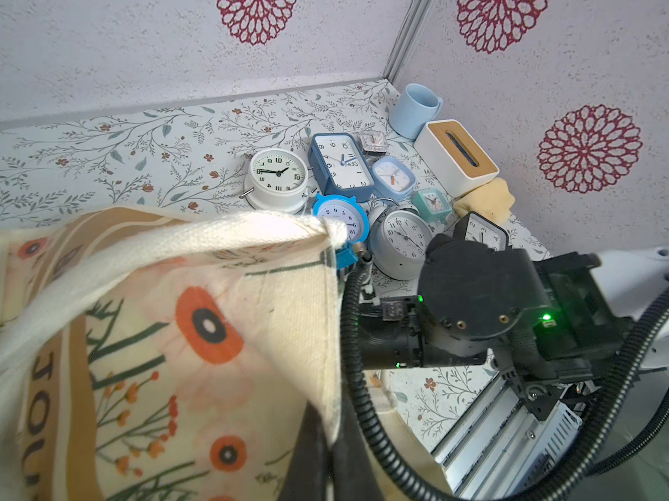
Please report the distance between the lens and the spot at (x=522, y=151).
That's 27.5 inches.
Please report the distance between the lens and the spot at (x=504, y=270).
That's 6.9 inches.
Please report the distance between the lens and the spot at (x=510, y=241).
That's 25.5 inches.
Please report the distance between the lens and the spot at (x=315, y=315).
That's 4.0 inches.
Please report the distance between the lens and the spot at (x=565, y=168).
That's 25.3 inches.
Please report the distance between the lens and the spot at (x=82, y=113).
That's 18.8 inches.
